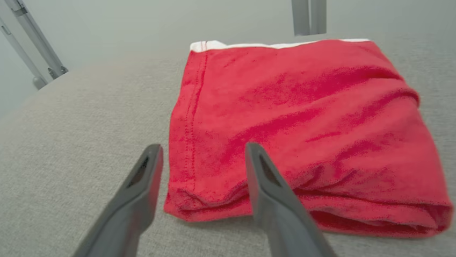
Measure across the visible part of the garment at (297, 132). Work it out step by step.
True size: about 16.0 cm
Edge pixels: (170, 124), (433, 142)
Size in the image = sqrt((433 - 170)^2 + (142 - 124)^2) = 264 px
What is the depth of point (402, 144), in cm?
14.2
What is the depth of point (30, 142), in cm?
37.2
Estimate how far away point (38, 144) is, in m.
0.358
